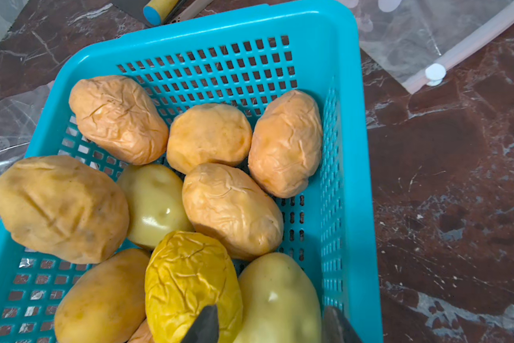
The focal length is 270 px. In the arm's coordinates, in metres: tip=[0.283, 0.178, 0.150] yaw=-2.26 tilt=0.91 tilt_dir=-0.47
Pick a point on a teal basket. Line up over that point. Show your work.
Teal basket: at (236, 57)
Spot straight below the gripper: (307, 305)
Gap right in the picture: about -0.048 m
Gap up in the picture: about 0.181 m
Picture right, in the arm's axes = (cos(yaw), sin(yaw)) = (cos(-2.26), sin(-2.26)) = (-0.636, -0.772)
Picture up, in the arm's axes = (-sin(yaw), cos(yaw)) = (0.772, -0.636)
Move = gap right * picture right + gap up * picture up = -0.048 * (-0.636, -0.772) + 0.181 * (0.772, -0.636) = (0.170, -0.078) m
Target = tip + move = (0.283, 0.178) + (0.170, -0.078) = (0.453, 0.100) m
Length of the move = sqrt(0.170^2 + (-0.078)^2) = 0.187 m
Lined up before moving (within 0.02 m)? 0.187 >= 0.02, so no
